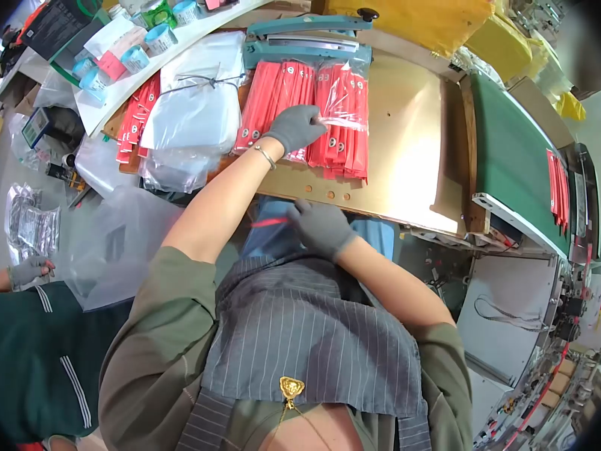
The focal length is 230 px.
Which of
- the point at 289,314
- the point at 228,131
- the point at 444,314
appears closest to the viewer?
the point at 289,314

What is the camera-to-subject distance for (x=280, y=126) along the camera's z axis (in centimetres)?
35.2

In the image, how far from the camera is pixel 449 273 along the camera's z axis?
103.2 centimetres

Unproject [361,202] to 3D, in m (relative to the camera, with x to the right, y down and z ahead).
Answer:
(0.130, -0.049, 0.478)

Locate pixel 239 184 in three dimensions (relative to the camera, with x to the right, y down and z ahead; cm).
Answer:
(-7.8, -5.3, 28.7)

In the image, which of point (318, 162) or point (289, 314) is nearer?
point (289, 314)

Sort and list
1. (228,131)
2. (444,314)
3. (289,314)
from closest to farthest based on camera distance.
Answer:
(289,314)
(444,314)
(228,131)

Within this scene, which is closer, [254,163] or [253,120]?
[254,163]

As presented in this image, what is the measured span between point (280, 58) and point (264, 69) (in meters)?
0.056

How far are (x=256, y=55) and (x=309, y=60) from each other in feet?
0.421

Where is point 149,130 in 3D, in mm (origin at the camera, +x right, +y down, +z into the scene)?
(-313, -199, 375)

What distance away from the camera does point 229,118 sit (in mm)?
406

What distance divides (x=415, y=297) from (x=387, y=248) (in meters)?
0.207

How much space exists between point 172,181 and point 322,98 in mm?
364

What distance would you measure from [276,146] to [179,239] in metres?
0.192

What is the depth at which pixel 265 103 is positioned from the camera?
42.8 centimetres

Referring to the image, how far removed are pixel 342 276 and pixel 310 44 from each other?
49.9 cm

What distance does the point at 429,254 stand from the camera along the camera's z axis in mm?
1020

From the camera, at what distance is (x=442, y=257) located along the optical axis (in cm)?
103.9

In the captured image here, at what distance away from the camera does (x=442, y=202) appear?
1.558 feet

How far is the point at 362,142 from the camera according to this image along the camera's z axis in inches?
16.64

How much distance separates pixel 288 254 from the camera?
0.446m

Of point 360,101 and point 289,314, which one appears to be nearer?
point 289,314
